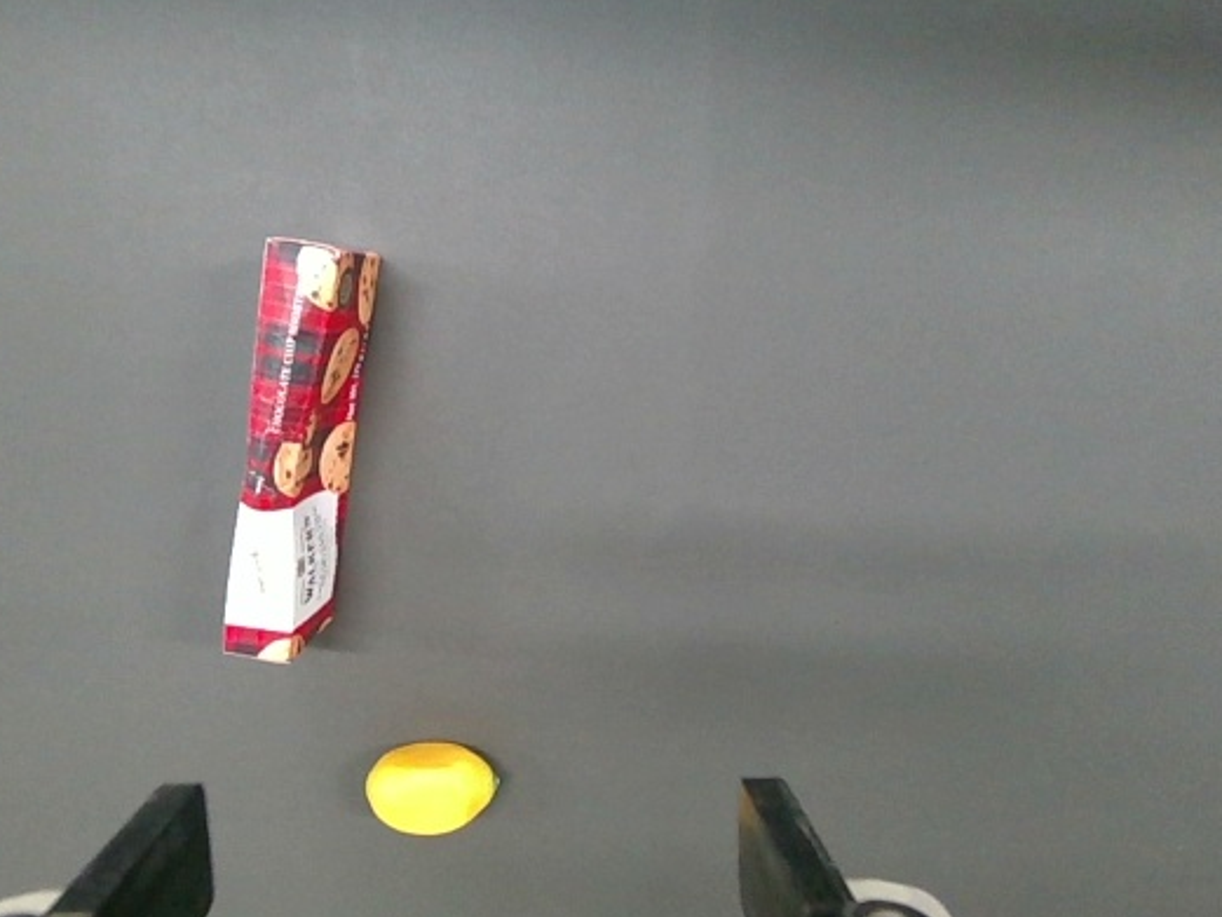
I'm curious how long the box is. I need it in m.
Answer: 0.228
How far back from the lens is the box? I need it in m.
Answer: 0.467
